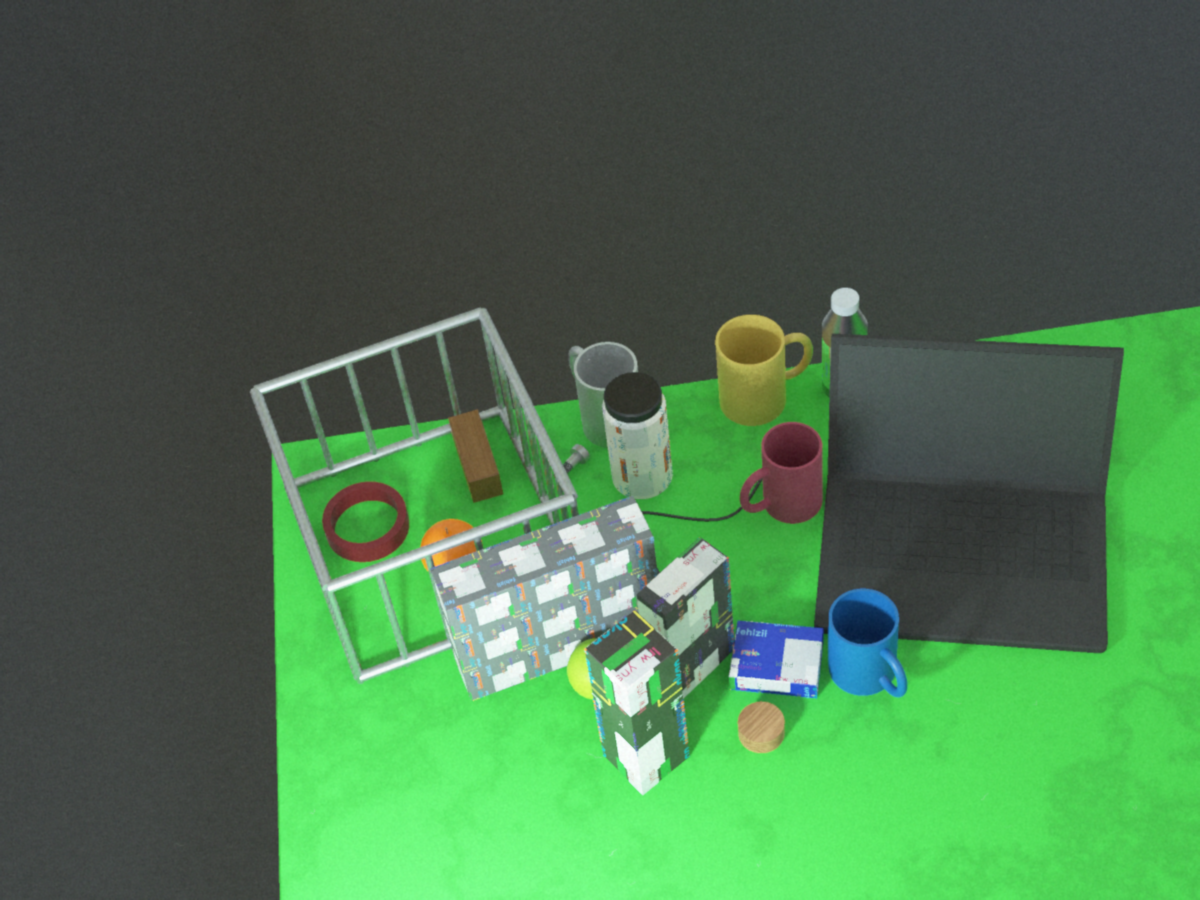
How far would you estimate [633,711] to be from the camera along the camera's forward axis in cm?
185.2

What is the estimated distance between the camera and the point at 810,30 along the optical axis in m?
3.815

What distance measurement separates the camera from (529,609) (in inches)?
77.86

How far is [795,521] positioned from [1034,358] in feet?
1.037

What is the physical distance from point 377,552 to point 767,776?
20.06 inches

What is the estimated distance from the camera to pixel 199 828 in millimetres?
2852

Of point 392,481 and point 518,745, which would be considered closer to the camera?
point 518,745

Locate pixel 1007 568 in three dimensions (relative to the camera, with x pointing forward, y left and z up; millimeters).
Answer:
(2091, -435, -126)

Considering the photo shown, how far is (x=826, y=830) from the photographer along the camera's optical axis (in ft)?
6.350

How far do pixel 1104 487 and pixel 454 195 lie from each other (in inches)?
69.67

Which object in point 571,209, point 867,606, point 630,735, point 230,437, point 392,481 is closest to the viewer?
point 630,735

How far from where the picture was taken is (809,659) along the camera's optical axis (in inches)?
79.84

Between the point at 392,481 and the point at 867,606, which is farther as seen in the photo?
the point at 392,481

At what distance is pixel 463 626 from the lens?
6.424ft

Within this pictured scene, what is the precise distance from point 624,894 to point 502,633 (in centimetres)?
28.7

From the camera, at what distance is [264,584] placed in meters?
3.112

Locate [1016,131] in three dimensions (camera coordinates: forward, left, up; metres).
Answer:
(3.592, -0.763, 0.583)
